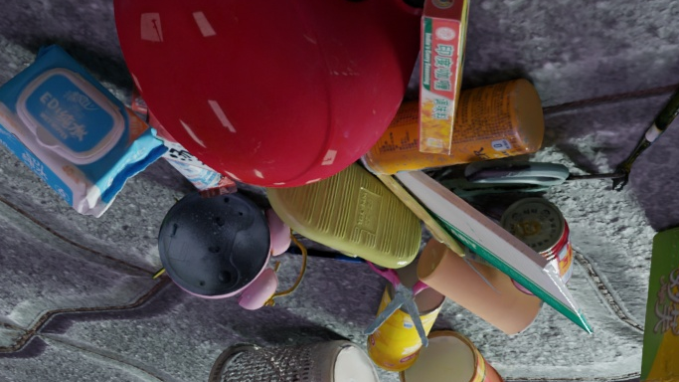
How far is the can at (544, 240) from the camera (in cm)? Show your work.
Edges: (504, 211), (571, 273)
Actual span parallel to the image plane ≈ 8.8 cm
Span in the image = sqrt((571 - 504)^2 + (273 - 211)^2) = 91 px
Focal length ≈ 910 px
Depth = focal length * actual span / span in the image = 910 * 8.8 / 91 = 88.0 cm
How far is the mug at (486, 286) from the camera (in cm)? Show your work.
Edges: (421, 253), (533, 321)
Actual span parallel to the image plane ≈ 13.9 cm
Span in the image = sqrt((533 - 421)^2 + (321 - 253)^2) = 131 px
Depth = focal length * actual span / span in the image = 910 * 13.9 / 131 = 96.6 cm
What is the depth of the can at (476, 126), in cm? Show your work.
Edges: (361, 157), (543, 121)
Actual span parallel to the image plane ≈ 14.9 cm
Span in the image = sqrt((543 - 361)^2 + (157 - 121)^2) = 186 px
Depth = focal length * actual span / span in the image = 910 * 14.9 / 186 = 72.9 cm
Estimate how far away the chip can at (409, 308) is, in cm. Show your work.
Edges: (405, 266), (404, 369)
Actual span parallel to the image plane ≈ 12.5 cm
Span in the image = sqrt((405 - 404)^2 + (369 - 266)^2) = 103 px
Depth = focal length * actual span / span in the image = 910 * 12.5 / 103 = 110.4 cm
